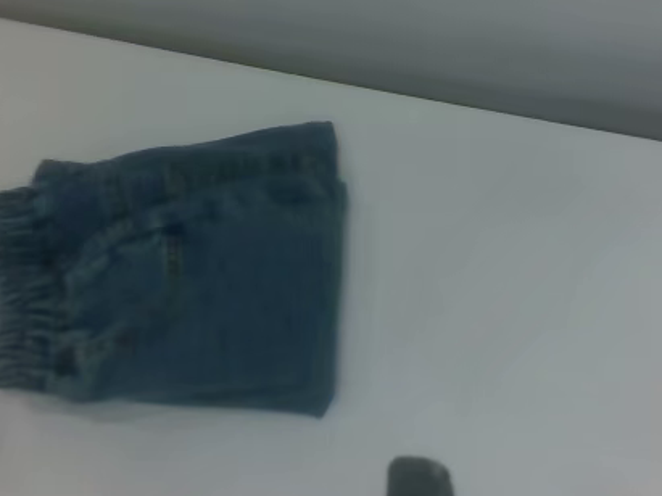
How far does the camera sit from point column 450, row 268? Report lengths in cm. Reply in plain English.
Answer:
Roughly 68 cm.
Quick one: depth of point column 475, row 416? Report lengths in cm. Reply in plain English.
Answer:
Looks like 63 cm.
I'm checking: point column 339, row 197 further than 100 cm from the camera? True or false?
Answer:
False.
I'd like the distance from the camera to point column 45, row 202. Report lengths in cm. Reply in plain English.
Answer:
Around 71 cm.
What is the distance between the camera and point column 239, row 303? Report lengths in cm. Reply in plain English.
Answer:
65 cm from the camera.
